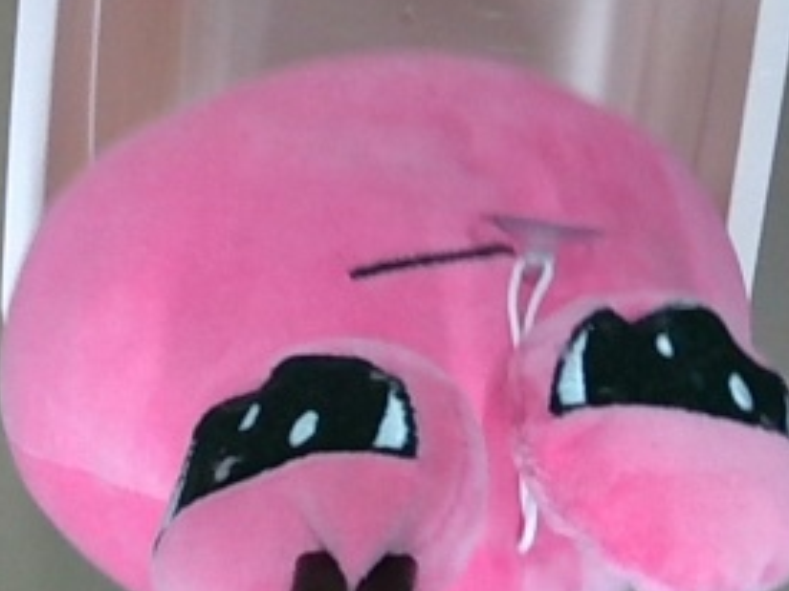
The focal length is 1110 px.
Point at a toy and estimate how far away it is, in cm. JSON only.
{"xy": [368, 308], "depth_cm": 20.6}
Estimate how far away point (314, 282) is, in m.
0.210
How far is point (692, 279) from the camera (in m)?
0.209
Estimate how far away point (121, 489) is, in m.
0.203
